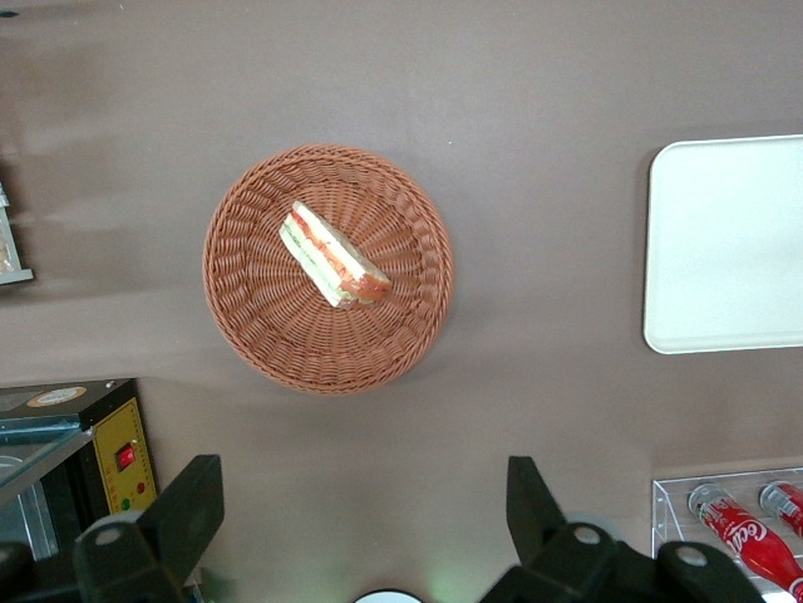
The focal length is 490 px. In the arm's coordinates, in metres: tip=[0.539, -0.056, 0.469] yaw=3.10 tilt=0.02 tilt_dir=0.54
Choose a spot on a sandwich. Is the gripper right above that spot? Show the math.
Sandwich: at (344, 275)
Going straight down, the gripper lands at: (398, 285)
Error right in the image: about -0.052 m
Error up in the image: about 0.026 m
Image right, in the arm's axes = (cos(yaw), sin(yaw)) = (cos(3.10), sin(3.10)) = (-0.999, 0.042)
Image up, in the arm's axes = (-sin(yaw), cos(yaw)) = (-0.042, -0.999)
Move = error right * image right + error up * image up = -0.052 * (-0.999, 0.042) + 0.026 * (-0.042, -0.999) = (0.051, -0.028) m
Target = tip + move = (0.539, -0.056) + (0.051, -0.028) = (0.590, -0.084) m
Length of the move = sqrt(0.051^2 + (-0.028)^2) = 0.058 m
Lined up (within 0.02 m)? 0.058 >= 0.02, so no
